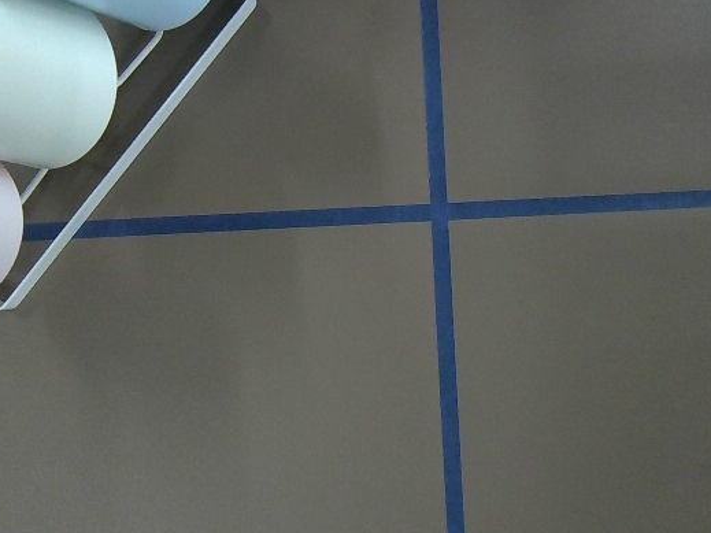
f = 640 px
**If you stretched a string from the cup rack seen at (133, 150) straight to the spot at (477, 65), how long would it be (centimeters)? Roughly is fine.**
20 cm.

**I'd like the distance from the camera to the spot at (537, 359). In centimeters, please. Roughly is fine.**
36 cm.

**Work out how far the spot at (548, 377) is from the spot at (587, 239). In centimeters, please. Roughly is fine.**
8 cm.

